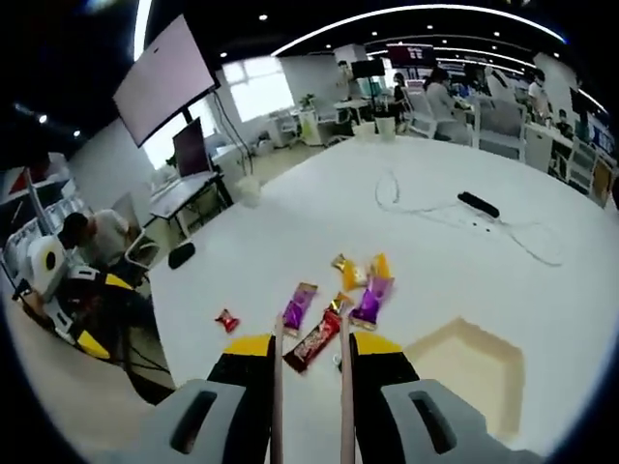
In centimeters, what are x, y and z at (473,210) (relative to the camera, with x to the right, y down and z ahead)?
(57.2, -10.3, 55.8)

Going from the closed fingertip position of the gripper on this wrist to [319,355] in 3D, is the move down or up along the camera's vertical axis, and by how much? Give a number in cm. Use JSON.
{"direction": "down", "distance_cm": 11.1}

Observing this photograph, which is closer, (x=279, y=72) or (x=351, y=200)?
(x=351, y=200)

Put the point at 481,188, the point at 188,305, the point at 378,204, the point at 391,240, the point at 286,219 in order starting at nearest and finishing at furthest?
1. the point at 188,305
2. the point at 391,240
3. the point at 286,219
4. the point at 378,204
5. the point at 481,188

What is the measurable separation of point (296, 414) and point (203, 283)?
29.7 centimetres

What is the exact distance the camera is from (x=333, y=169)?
80.1 cm

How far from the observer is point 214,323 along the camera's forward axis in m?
0.30

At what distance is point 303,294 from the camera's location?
346 mm

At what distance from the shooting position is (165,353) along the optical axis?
0.24 m

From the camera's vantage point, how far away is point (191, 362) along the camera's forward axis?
0.24 meters

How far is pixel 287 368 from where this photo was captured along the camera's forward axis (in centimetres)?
24.4

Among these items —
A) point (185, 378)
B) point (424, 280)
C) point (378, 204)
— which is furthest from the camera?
point (378, 204)

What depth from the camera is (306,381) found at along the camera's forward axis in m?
0.23

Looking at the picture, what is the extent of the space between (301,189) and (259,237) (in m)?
0.26

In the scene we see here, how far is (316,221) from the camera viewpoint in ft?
1.69

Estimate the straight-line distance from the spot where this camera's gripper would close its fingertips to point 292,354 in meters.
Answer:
0.18

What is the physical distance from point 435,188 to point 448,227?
265 millimetres

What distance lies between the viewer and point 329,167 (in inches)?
32.14

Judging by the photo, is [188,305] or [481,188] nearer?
[188,305]

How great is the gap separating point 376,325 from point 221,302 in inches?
10.64

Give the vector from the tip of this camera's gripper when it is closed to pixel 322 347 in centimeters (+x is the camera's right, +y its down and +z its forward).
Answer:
(0.3, 10.3, 14.1)

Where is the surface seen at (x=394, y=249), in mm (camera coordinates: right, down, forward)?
(179, 24, 425)

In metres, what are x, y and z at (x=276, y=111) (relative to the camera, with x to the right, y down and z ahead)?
(-0.786, -2.746, 3.738)

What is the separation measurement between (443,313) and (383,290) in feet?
0.41

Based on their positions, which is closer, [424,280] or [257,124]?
[424,280]

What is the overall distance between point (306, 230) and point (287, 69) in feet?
14.76

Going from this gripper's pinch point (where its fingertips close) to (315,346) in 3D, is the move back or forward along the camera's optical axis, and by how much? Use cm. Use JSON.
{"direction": "forward", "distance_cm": 14.3}
